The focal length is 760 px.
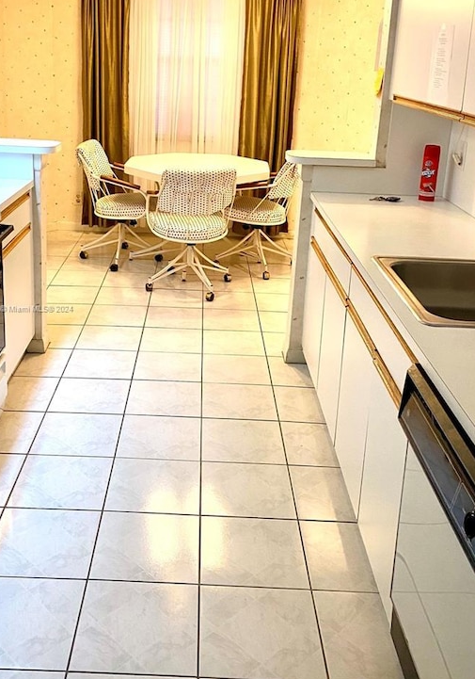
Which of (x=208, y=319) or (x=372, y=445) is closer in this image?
(x=372, y=445)

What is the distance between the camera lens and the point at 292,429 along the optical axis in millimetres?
3202

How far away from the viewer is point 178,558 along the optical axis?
2371 millimetres

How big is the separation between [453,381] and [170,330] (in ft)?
9.17

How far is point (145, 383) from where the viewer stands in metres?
3.57

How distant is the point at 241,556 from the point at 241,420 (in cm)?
93

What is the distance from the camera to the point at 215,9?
227 inches

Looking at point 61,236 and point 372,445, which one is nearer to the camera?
point 372,445

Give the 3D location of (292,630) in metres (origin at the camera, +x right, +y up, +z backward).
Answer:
(0.15, -0.79, -2.10)

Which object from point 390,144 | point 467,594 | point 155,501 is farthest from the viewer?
point 390,144

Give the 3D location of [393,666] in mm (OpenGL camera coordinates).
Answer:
(406, -846, -1997)

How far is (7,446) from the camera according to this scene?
296 cm

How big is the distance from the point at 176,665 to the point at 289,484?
3.12ft

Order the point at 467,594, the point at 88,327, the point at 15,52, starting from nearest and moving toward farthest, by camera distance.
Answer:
the point at 467,594 → the point at 88,327 → the point at 15,52

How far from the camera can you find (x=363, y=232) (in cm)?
282

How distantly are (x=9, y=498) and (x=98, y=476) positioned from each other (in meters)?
0.32

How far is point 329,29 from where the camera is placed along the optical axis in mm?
5720

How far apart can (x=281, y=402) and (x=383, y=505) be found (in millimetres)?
1393

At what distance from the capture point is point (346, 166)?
3503 millimetres

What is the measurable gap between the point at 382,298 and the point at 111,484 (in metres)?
1.22

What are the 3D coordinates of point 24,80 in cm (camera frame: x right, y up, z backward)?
(-164, 199, -583)

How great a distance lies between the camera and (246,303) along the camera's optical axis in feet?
15.7

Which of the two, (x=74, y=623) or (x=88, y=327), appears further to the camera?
(x=88, y=327)
